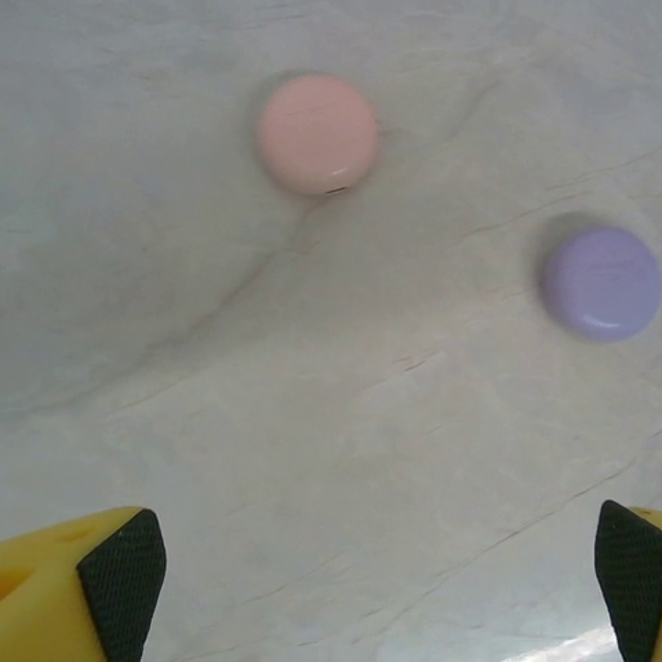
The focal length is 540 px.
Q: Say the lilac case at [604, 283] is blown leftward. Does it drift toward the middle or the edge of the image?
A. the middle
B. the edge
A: A. the middle
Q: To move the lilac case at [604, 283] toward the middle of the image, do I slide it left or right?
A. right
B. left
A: B. left
